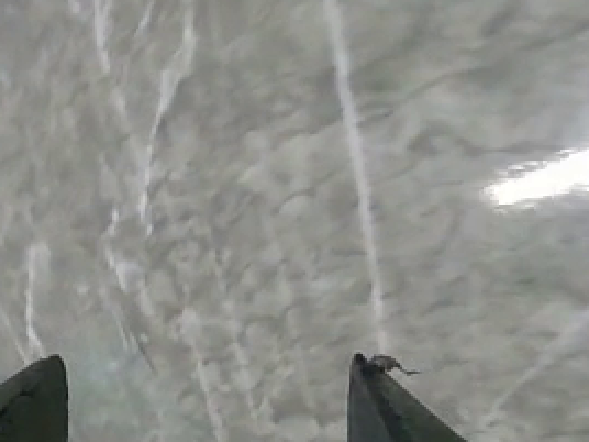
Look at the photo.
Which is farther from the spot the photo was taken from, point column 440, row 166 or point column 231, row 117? point column 231, row 117
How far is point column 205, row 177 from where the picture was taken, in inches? 11.9 inches
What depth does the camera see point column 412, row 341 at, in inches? 10.7 inches
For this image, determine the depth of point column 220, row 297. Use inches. 13.1 inches
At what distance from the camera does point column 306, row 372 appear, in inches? 12.6 inches
